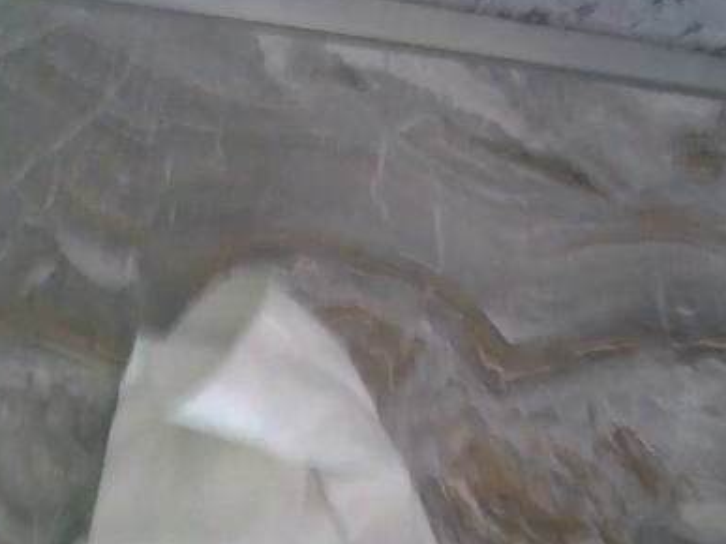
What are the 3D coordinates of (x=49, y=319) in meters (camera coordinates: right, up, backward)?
(-0.105, -0.016, -0.237)

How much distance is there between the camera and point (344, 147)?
0.981ft

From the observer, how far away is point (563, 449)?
29.1cm

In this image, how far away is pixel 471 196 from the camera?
1.027ft

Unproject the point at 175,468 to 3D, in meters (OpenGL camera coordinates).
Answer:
(-0.058, -0.061, -0.219)

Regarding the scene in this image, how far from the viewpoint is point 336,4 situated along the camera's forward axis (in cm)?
33.5

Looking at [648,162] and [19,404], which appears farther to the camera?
[648,162]

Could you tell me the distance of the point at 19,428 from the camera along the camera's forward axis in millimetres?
223

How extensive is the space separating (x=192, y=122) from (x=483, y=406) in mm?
154

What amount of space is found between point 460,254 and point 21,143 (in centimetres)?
17.1

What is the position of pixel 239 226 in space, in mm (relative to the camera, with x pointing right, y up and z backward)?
(-46, 17, -272)

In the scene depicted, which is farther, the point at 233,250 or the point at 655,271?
the point at 655,271

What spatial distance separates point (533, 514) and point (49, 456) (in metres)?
0.176

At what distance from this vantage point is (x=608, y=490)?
0.958ft

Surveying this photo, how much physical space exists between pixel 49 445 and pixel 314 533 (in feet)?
0.305

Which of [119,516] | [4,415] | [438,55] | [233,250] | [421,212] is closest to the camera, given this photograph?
[119,516]

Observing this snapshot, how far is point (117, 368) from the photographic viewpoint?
0.788ft

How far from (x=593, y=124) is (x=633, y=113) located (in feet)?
0.079

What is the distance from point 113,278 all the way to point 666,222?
0.243 meters

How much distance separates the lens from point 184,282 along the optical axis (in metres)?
0.257

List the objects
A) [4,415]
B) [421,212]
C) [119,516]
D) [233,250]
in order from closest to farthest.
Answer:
1. [119,516]
2. [4,415]
3. [233,250]
4. [421,212]

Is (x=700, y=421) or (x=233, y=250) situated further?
(x=700, y=421)

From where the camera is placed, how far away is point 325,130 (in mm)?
298
